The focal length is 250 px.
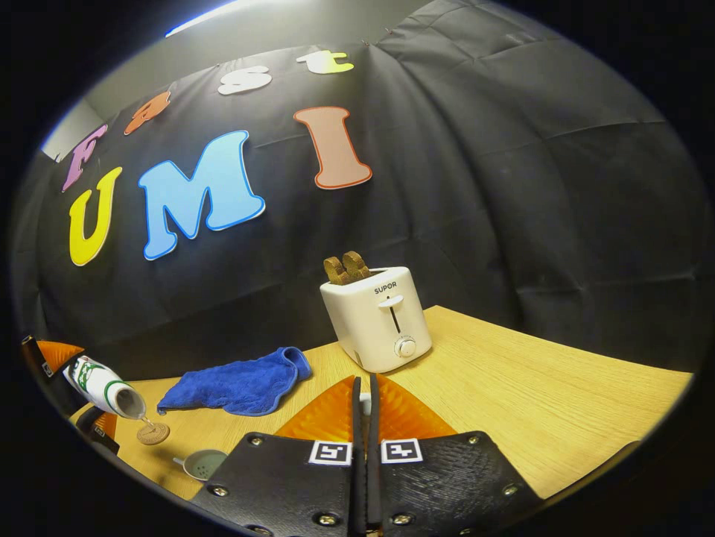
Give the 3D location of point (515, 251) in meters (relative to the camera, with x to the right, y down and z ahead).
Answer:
(0.353, -0.045, 0.446)

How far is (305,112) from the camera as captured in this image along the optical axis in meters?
0.585

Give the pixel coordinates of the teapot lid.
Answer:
(363, 404)

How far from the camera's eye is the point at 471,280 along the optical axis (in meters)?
0.566

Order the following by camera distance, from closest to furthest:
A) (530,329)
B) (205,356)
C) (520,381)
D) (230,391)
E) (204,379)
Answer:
(520,381) < (230,391) < (204,379) < (530,329) < (205,356)

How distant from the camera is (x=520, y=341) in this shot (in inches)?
10.79

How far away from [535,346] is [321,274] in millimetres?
488

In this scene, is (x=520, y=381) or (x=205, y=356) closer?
(x=520, y=381)

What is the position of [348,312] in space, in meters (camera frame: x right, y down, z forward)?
(-0.013, 0.071, 0.337)

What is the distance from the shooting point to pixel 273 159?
1.810 feet

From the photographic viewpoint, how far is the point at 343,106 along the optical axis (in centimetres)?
62.5

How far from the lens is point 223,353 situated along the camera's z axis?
1.632 feet

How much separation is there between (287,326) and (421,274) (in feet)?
1.292

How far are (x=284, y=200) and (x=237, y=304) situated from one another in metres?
0.315

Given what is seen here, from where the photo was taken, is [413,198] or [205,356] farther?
[413,198]

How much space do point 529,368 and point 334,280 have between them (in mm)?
373

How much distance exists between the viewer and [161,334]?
0.446 m

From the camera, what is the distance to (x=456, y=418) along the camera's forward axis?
0.181 meters
